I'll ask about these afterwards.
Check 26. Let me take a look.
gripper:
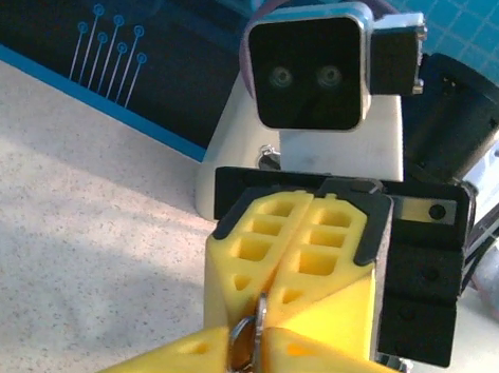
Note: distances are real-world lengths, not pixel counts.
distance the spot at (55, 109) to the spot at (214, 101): 25.3 centimetres.
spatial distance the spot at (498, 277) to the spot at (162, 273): 59.6 centimetres.
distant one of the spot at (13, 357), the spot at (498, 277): The spot at (498, 277).
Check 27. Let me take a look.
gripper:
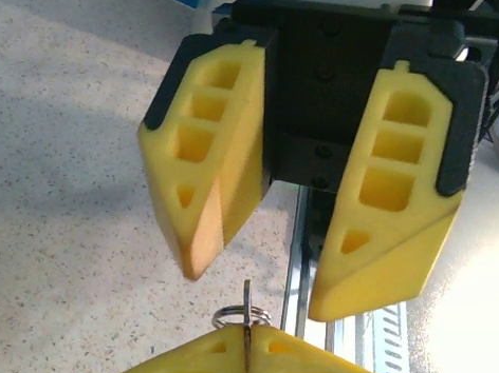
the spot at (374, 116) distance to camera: 10.0 centimetres.
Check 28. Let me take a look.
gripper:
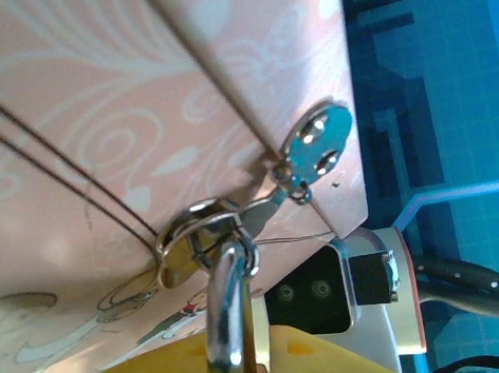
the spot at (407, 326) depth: 44.6 centimetres.
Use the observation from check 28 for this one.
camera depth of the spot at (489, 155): 63.6 centimetres.
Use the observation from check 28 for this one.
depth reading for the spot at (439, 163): 65.3 centimetres.
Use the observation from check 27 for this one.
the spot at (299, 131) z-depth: 15.2 centimetres.
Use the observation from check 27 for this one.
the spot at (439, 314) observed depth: 43.0 centimetres.
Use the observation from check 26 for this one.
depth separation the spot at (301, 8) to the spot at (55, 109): 46.5 centimetres.
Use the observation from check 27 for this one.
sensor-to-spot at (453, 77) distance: 10.3 centimetres.
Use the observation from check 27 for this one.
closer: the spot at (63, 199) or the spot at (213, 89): The spot at (213, 89).
